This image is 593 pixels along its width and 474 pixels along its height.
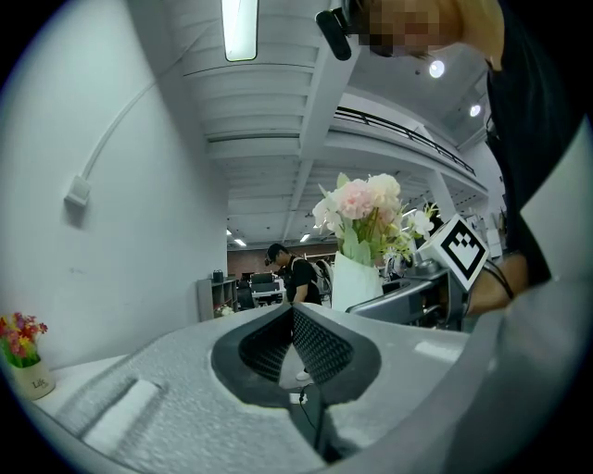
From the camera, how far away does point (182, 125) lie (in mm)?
810

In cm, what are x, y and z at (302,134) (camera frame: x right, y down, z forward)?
(8.4, -111.2, 135.6)

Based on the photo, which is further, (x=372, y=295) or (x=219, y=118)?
(x=219, y=118)

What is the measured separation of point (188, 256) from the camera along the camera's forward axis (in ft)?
3.326

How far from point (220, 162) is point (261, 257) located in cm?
325.1

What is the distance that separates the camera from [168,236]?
76.8 cm

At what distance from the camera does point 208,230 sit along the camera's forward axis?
1.469m

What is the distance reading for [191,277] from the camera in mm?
1012

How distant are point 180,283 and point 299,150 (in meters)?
1.797

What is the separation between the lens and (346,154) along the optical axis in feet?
5.129

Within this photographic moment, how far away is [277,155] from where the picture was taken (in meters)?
1.544

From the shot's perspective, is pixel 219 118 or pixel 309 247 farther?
pixel 309 247

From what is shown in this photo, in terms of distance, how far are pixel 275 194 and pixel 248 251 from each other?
7.747ft

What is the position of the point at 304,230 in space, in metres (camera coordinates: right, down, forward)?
(0.298, -0.120, 4.404)

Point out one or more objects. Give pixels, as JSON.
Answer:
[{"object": "ceiling strip lamp", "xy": [239, 28]}, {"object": "ribbed ceiling", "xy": [269, 102]}]

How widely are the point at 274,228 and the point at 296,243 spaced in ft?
2.996

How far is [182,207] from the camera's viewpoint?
94.9cm
